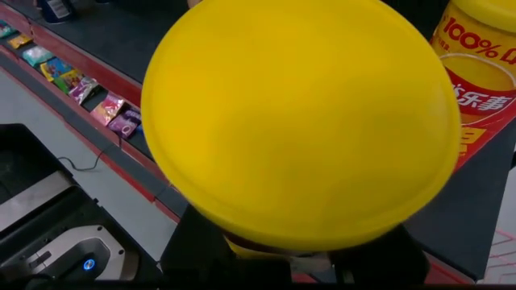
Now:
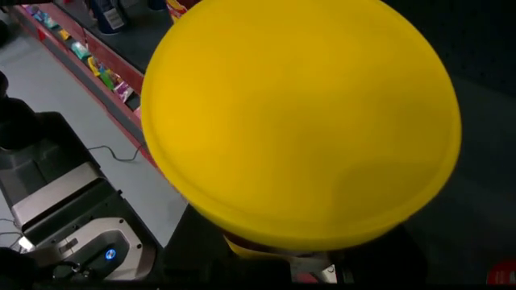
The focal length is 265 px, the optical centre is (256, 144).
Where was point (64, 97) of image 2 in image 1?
[17, 111]
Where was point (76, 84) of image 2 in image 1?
[31, 97]
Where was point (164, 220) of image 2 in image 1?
[127, 224]
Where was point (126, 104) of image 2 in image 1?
[82, 106]
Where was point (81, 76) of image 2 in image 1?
[35, 89]
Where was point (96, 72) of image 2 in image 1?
[50, 78]
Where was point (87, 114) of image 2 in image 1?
[43, 126]
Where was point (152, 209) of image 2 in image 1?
[115, 215]
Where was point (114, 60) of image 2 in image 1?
[59, 44]
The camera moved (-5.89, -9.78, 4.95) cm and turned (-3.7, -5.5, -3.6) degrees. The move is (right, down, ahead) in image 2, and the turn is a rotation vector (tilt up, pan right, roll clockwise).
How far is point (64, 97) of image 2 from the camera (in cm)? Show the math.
Same point in image 1: (17, 111)
Lens distortion: small
Without the rotation = (17, 111) rotated by (3.7, 5.5, 3.6) degrees = (60, 83)
Disparity in y = 83 − 97 = -14 px
Pixels from centre = 83 − 144 = -61 px
Depth = (focal length × move down − pixels from centre × move ahead) / disparity = (265 × (-9.78) − (-61) × 4.95) / (-14) = (-2591.7 − (-301.95)) / (-14) = -2289.75 / (-14) = 163.6 cm
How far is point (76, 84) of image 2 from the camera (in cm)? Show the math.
Same point in image 1: (31, 97)
Lens distortion: small
Without the rotation = (31, 97) rotated by (3.7, 5.5, 3.6) degrees = (72, 71)
Disparity in y = 71 − 84 = -13 px
Pixels from centre = 71 − 144 = -73 px
Depth = (focal length × move down − pixels from centre × move ahead) / disparity = (265 × (-9.78) − (-73) × 4.95) / (-13) = (-2591.7 − (-361.35)) / (-13) = -2230.35 / (-13) = 171.6 cm
